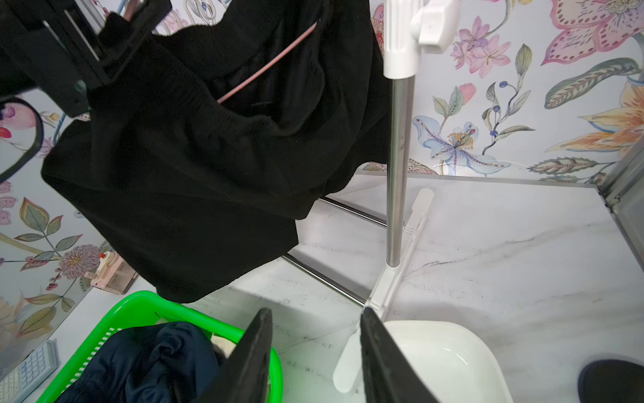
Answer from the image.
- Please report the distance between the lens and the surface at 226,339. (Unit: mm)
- 342 mm
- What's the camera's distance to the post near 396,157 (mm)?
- 239 mm
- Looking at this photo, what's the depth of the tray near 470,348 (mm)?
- 306 mm
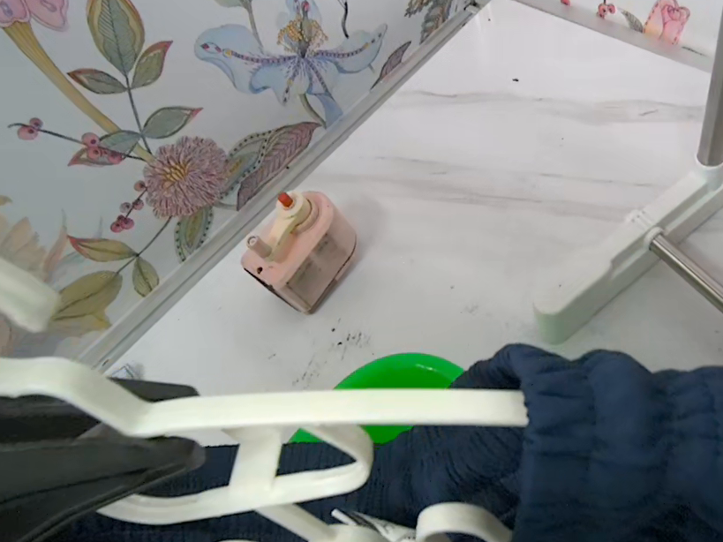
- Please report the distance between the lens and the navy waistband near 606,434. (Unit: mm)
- 116 mm
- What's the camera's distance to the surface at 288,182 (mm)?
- 702 mm
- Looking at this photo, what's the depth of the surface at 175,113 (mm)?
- 646 mm
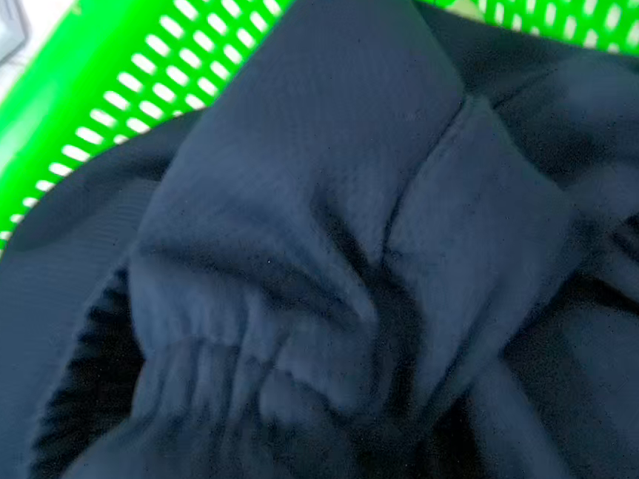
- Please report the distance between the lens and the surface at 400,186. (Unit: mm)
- 83 mm
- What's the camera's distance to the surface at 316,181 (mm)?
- 82 mm
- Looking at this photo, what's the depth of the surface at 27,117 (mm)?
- 166 mm
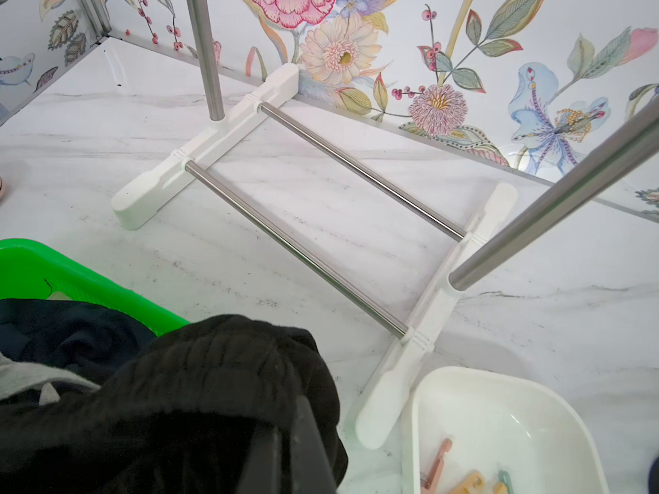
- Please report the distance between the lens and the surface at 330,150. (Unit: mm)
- 503 mm
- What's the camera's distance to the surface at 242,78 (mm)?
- 610 mm
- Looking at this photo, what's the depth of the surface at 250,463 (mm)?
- 68 mm
